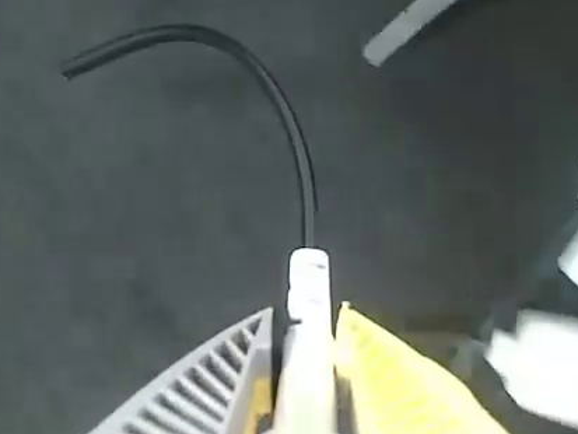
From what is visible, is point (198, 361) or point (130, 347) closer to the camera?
point (198, 361)

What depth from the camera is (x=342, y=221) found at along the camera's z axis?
21.6cm

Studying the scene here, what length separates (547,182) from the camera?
20.6 centimetres

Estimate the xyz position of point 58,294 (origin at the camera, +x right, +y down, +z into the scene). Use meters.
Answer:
(-0.083, 0.028, 0.234)

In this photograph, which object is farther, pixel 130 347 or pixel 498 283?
pixel 130 347

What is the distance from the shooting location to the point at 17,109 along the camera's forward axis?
22.5 cm

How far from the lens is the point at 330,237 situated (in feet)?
0.714

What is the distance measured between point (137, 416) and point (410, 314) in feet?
0.458

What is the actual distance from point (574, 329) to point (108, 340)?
0.160 meters

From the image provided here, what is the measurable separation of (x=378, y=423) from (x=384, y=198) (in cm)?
12.3

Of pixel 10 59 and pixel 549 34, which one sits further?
pixel 10 59

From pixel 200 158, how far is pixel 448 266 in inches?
3.63

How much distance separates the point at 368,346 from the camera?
0.393 feet

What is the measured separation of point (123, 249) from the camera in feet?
0.748

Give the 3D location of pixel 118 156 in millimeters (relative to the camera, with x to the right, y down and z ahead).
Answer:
(-59, -21, 223)

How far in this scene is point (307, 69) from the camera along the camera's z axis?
210 millimetres

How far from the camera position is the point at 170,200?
0.223m

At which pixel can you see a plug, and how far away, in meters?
[302, 380], 0.120 meters
